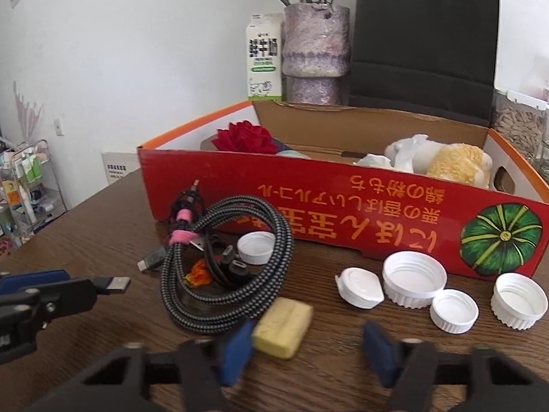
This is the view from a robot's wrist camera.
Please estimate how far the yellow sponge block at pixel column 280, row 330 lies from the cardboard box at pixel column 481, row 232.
13.9 cm
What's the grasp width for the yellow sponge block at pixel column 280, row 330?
2.4 cm
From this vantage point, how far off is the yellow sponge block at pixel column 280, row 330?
15.7 cm
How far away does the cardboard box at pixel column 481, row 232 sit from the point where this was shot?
18.3 cm
